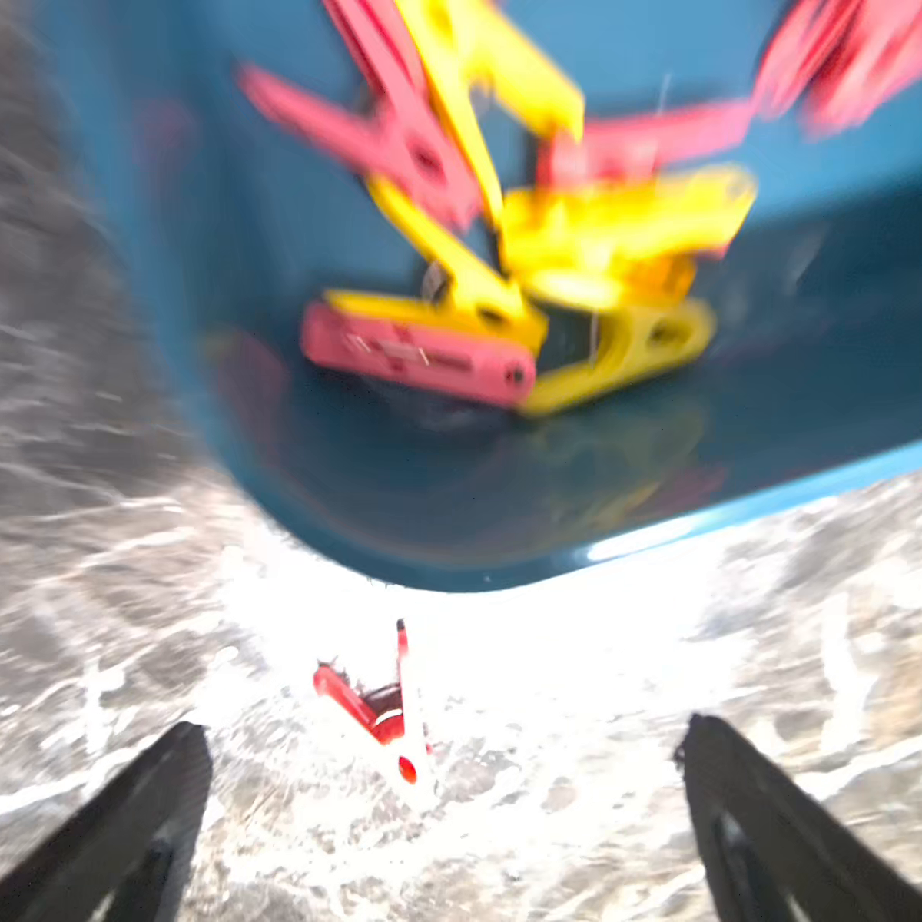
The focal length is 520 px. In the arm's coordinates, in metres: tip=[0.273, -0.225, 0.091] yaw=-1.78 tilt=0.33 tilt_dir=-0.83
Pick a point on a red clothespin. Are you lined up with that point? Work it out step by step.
Red clothespin: at (398, 145)
Where the gripper would land: (397, 575)
Offset right in the image: about 0.000 m
Offset up in the image: about 0.108 m
Image right, in the arm's axes = (cos(yaw), sin(yaw)) = (cos(-1.78), sin(-1.78)) = (-0.208, -0.978)
Image up, in the arm's axes = (-sin(yaw), cos(yaw)) = (0.978, -0.208)
Move = offset right * image right + offset up * image up = 0.000 * (-0.208, -0.978) + 0.108 * (0.978, -0.208) = (0.106, -0.022) m
Goal = tip + move = (0.273, -0.225) + (0.106, -0.022) = (0.379, -0.247) m
Length of the move = sqrt(0.106^2 + (-0.022)^2) = 0.108 m
Lined up (within 0.02 m)? 0.108 >= 0.02, so no
